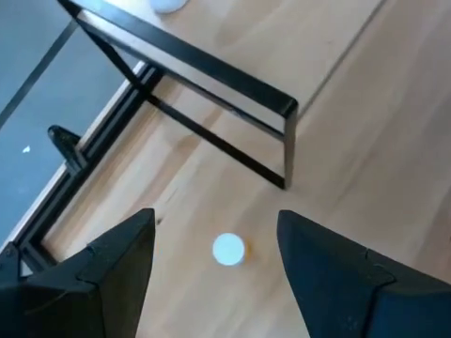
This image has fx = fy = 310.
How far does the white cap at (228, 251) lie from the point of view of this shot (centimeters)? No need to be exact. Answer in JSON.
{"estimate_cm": 25}

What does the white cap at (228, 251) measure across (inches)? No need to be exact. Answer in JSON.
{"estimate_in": 1}

